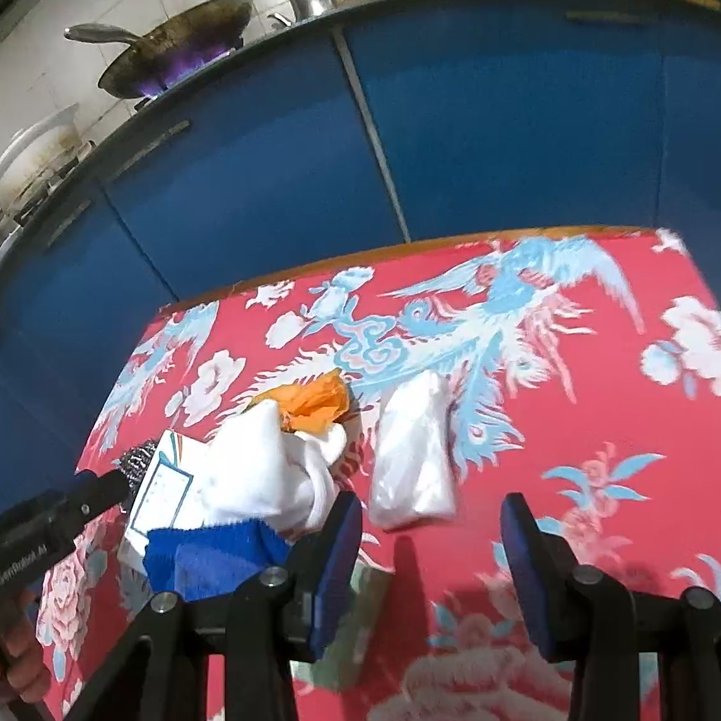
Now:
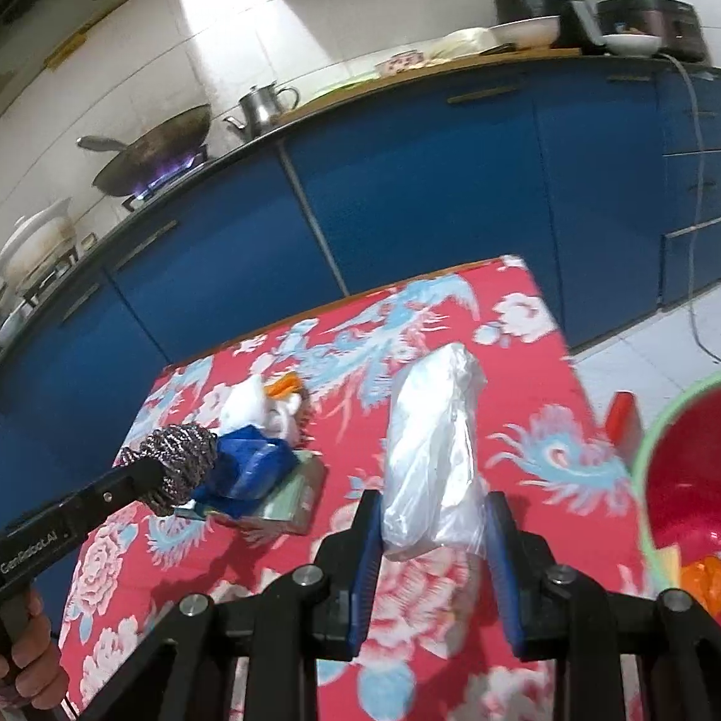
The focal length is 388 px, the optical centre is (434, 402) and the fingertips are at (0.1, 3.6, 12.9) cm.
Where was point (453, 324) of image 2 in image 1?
[601, 328]
